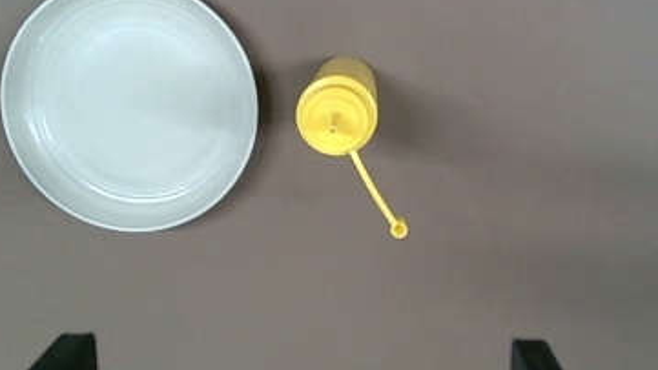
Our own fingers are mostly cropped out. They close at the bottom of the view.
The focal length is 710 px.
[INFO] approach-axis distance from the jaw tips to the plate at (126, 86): 15.5 inches
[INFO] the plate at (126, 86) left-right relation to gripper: left
